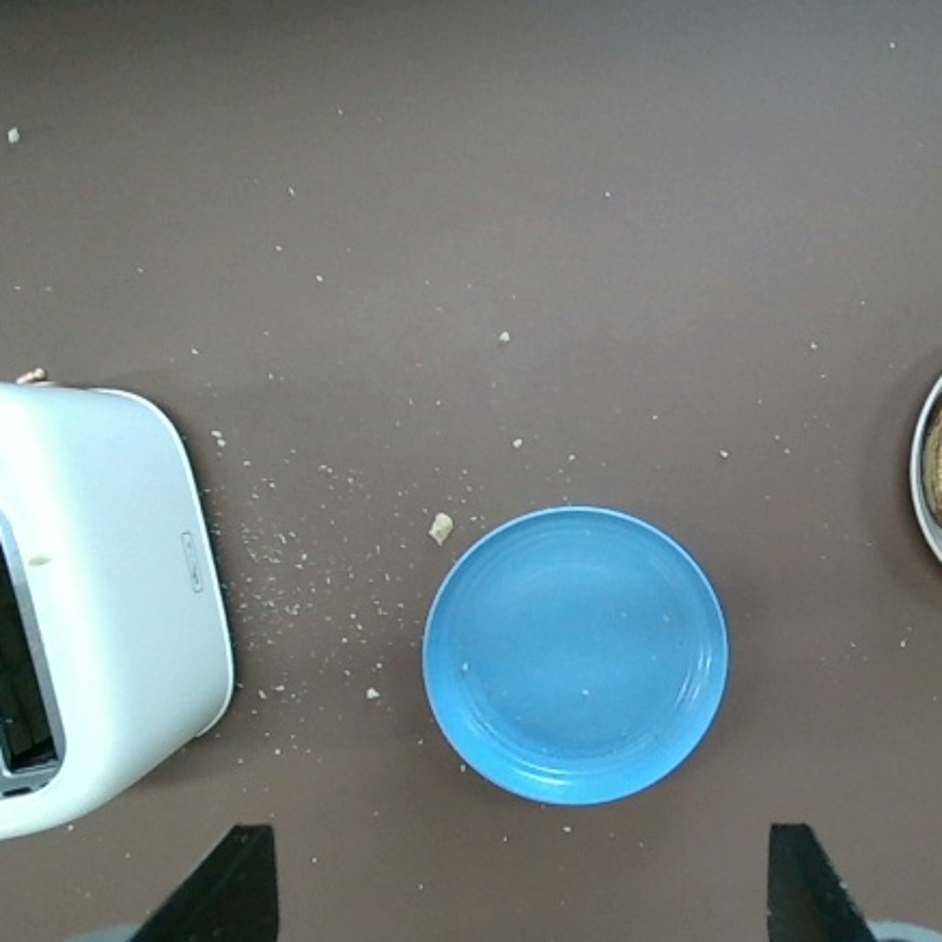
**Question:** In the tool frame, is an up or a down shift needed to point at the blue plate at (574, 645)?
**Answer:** down

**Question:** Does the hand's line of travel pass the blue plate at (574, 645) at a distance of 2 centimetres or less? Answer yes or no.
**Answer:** no

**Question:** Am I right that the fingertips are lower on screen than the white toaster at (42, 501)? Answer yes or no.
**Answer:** yes

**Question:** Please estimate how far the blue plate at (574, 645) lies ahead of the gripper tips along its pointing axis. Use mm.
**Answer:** 392 millimetres

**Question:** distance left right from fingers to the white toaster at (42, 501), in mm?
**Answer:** left by 240 millimetres

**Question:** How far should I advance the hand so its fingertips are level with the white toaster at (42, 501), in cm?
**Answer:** 22.6 centimetres

